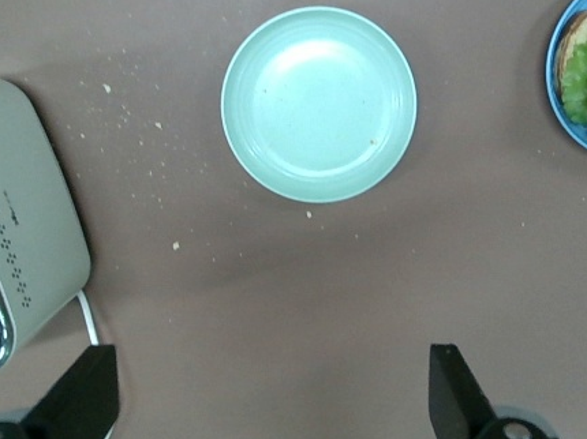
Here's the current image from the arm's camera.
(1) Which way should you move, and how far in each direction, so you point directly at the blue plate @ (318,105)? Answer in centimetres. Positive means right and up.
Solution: [2.0, 8.0]
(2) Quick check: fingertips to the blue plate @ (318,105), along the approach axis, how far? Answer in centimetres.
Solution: 39.7
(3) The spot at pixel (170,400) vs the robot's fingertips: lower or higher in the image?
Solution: lower
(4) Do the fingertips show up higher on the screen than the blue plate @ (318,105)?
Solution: no
